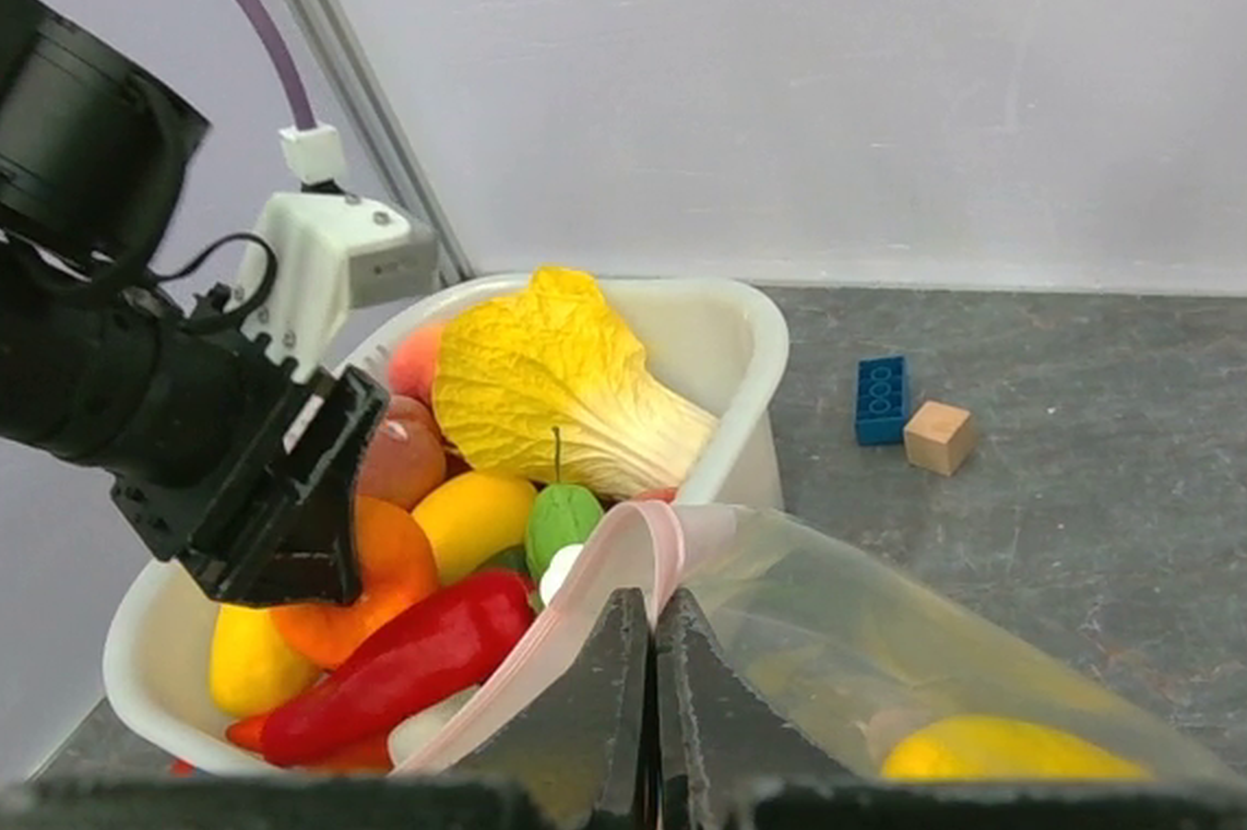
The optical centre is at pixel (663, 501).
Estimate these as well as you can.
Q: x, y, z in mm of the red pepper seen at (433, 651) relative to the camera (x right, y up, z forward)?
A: [-102, -67, 420]
